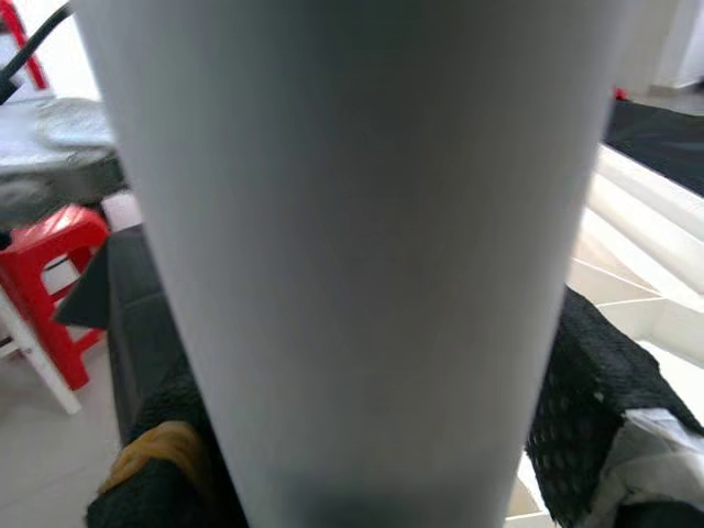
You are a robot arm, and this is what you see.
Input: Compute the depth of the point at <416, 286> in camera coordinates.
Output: approximately 5.2 centimetres
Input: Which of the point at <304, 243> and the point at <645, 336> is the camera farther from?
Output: the point at <645, 336>
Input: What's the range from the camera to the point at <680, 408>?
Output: approximately 6.4 centimetres
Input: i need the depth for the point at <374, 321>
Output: approximately 5.4 centimetres
